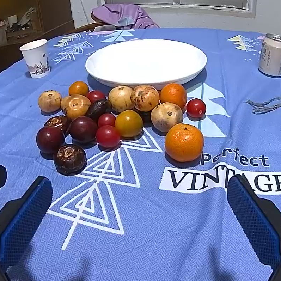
Checking: how far is the empty white plate at pixel column 146, row 63 from the drink can at pixel column 273, row 54? Use centimeters. Answer: 29.4cm
Which of the larger orange at pixel column 183, row 142 or the drink can at pixel column 273, row 54 is the shorter distance from the camera? Answer: the larger orange
narrower than 3cm, the larger orange at pixel column 183, row 142? (yes/no) Answer: no
So how far away from us is the empty white plate at pixel column 146, row 63 in this picture? Use centimeters. Answer: 49.1cm
